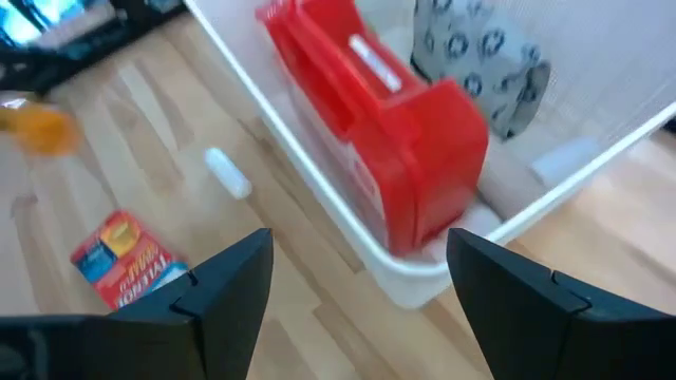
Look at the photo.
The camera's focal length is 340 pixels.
Q1. How far into the scene is the surface at 419,32, counting from the camera? Report lengths in cm.
A1. The surface at 419,32 sits about 41.6 centimeters away.

Q2. I need the depth offset of the surface at 95,32 relative to the surface at 50,134, please. Report lengths in cm.
A2. Approximately 30.5 centimeters.

Q3. What distance separates the surface at 604,257 from the camera? Report lengths in cm.
A3. 32.3 centimeters, roughly.

Q4. I'd like the distance from the camera to the surface at 493,260. Report lengths in cm.
A4. It's 8.2 centimeters away.

